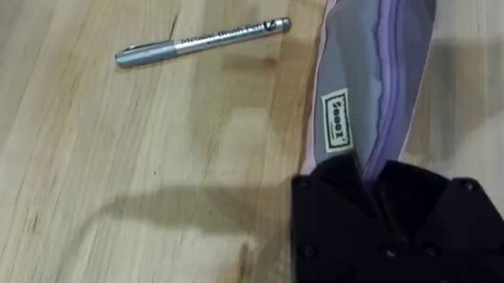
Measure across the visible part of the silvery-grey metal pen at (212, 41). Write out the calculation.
Real size ≈ 14.4 cm
Edges: (115, 60), (291, 26)
Size in pixels = √((291 - 115)² + (60 - 26)²) = 179 px
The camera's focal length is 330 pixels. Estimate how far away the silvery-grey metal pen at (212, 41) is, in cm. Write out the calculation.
Distance = focal length × real size / size in pixels = 330 × 14.4 / 179 = 26.5 cm
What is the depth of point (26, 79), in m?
0.25
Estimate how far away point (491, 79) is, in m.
0.30
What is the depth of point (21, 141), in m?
0.24
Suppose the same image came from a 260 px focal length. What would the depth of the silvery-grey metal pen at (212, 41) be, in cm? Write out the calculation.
Distance = focal length × real size / size in pixels = 260 × 14.4 / 179 = 20.9 cm
